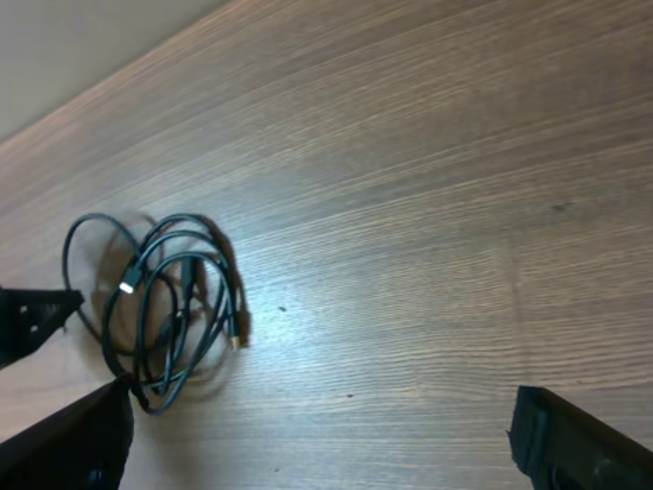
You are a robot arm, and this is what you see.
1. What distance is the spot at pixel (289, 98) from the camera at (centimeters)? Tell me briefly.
Looking through the camera, the spot at pixel (289, 98) is about 39.0 centimeters away.
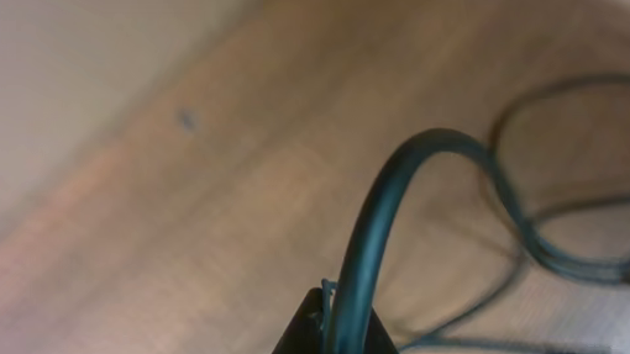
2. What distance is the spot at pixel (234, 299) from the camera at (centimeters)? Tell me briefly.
Looking through the camera, the spot at pixel (234, 299) is about 32.2 centimeters away.
